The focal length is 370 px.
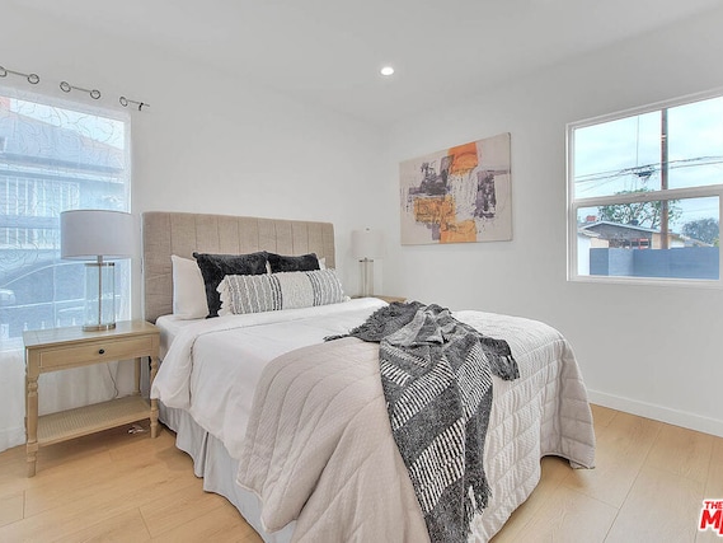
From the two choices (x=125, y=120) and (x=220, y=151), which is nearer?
(x=125, y=120)

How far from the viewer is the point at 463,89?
3330 millimetres

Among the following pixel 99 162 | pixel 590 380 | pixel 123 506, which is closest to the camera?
pixel 123 506

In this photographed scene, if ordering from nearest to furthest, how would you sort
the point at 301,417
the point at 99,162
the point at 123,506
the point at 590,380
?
the point at 301,417 < the point at 123,506 < the point at 99,162 < the point at 590,380

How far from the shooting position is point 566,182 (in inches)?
116

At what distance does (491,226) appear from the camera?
334 centimetres

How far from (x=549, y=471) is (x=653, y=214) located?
190cm

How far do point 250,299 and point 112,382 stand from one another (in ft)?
3.62

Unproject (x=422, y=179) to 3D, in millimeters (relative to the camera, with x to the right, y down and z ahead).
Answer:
(620, -938, 3847)

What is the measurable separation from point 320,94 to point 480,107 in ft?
4.78

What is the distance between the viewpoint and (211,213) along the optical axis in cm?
292

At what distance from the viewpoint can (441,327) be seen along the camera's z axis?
1.69 meters

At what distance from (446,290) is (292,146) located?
201 centimetres

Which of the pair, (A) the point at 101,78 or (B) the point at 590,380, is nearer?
(A) the point at 101,78

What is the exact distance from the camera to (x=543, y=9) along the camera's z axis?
2.26 meters

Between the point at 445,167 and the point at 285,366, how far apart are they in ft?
9.50

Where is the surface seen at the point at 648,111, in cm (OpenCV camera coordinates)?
(197, -110, 262)

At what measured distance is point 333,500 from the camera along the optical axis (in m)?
0.97

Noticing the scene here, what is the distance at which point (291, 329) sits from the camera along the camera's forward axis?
190cm

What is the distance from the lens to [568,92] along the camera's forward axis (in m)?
2.89

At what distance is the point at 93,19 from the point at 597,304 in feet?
12.8

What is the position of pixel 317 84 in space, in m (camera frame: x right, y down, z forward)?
(-0.39, -1.62, 3.23)
